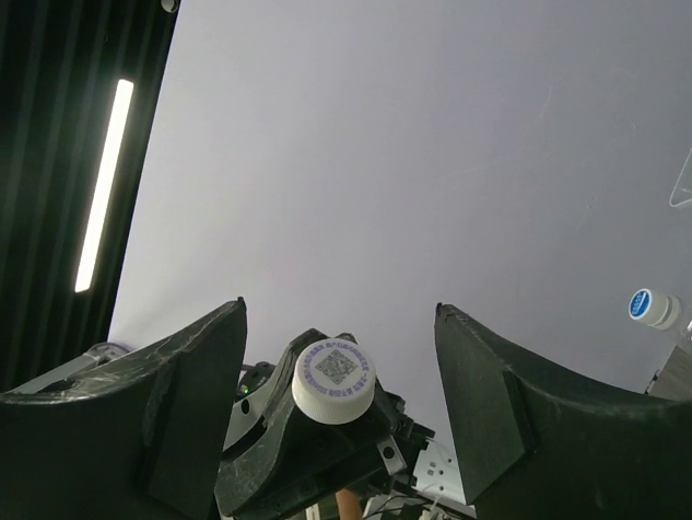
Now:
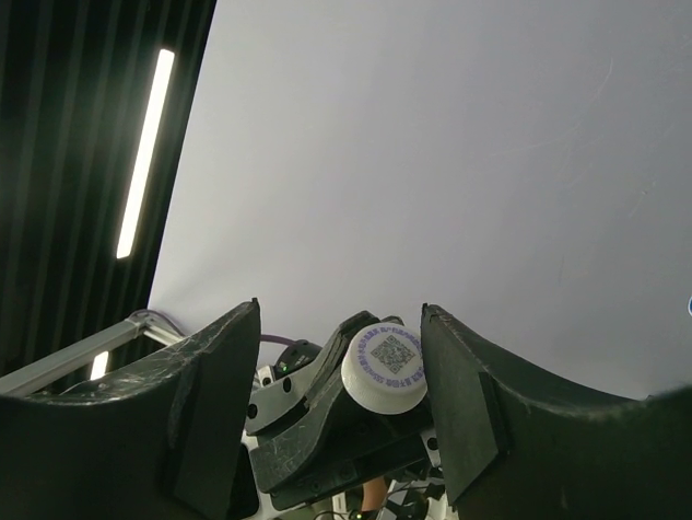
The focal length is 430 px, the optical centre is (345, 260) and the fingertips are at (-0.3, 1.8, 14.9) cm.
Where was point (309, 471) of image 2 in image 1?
[271, 490]
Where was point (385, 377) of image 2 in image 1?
[328, 388]
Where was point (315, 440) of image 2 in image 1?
[274, 458]
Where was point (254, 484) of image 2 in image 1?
[217, 508]
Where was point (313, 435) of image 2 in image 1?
[271, 453]
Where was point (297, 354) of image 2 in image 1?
[258, 376]
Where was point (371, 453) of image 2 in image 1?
[330, 467]
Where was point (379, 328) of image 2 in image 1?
[325, 344]
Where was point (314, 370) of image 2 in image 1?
[269, 389]
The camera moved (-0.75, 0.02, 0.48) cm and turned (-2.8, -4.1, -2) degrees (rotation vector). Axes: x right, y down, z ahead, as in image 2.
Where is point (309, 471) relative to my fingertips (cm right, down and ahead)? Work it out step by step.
Match in image 1: (271, 490)
Lens distortion: small
Corrected for the turn = (271, 490) rotated by (2.8, 4.1, 2) degrees = (296, 459)
Shift in x = 296 - 309 = -13 px
Pixels from centre = 296 - 345 = -49 px
Depth = (focal length * move right - pixels from centre * move ahead) / shift = (430 * (-0.75) - (-49) * 0.48) / (-13) = (-322.5 - (-23.52)) / (-13) = -298.98 / (-13) = 23.0 cm
Right of the camera = (x - centre x) * depth / focal length = (309 - 345) * 23.0 / 430 = -1.9 cm
Down from the camera = (y - centre y) * depth / focal length = (471 - 260) * 23.0 / 430 = 11.3 cm
From the fingertips = (right, down, depth) - fingertips = (-1.9, 11.3, 23.0) - (-0.3, 1.8, 14.9) = (-1.6, 9.5, 8.1) cm
Is that point where the fingertips would close? no
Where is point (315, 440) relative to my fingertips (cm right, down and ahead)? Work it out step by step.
Match in image 1: (274, 458)
Lens distortion: small
Corrected for the turn = (274, 458) rotated by (2.8, 4.1, 2) degrees = (300, 429)
Shift in x = 300 - 315 = -15 px
Pixels from centre = 300 - 345 = -45 px
Depth = (focal length * move right - pixels from centre * move ahead) / shift = (430 * (-0.75) - (-45) * 0.48) / (-15) = (-322.5 - (-21.6)) / (-15) = -300.9 / (-15) = 20.1 cm
Right of the camera = (x - centre x) * depth / focal length = (315 - 345) * 20.1 / 430 = -1.4 cm
Down from the camera = (y - centre y) * depth / focal length = (440 - 260) * 20.1 / 430 = 8.4 cm
From the fingertips = (right, down, depth) - fingertips = (-1.4, 8.4, 20.1) - (-0.3, 1.8, 14.9) = (-1.1, 6.6, 5.2) cm
Is that point where the fingertips would close? no
